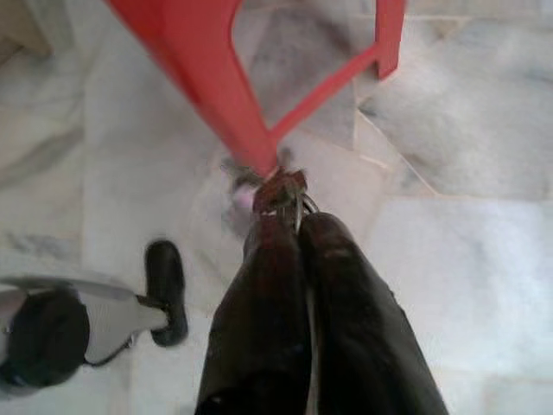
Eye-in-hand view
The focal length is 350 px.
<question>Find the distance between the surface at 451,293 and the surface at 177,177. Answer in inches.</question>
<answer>21.3 in</answer>
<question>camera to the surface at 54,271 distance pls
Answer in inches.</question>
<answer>27.9 in</answer>
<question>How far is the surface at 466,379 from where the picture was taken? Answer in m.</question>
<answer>0.584 m</answer>
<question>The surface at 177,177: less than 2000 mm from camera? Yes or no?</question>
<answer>yes</answer>
